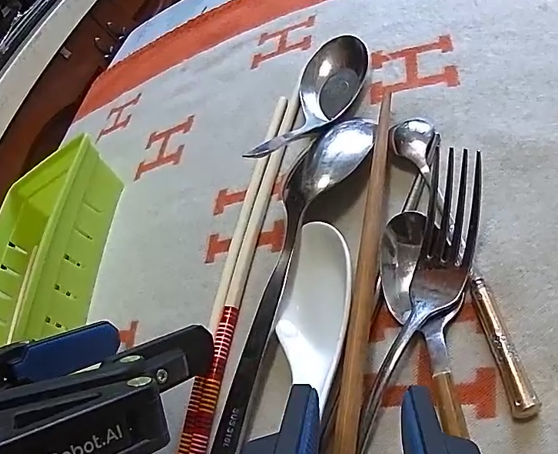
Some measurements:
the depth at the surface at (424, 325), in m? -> Depth: 0.150 m.
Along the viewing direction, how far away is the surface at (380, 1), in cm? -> Somewhere near 28.3 cm.
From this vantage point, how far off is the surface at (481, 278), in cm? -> That's 14.8 cm.
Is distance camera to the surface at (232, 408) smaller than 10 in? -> yes
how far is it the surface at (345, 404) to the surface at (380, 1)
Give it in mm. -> About 254 mm.
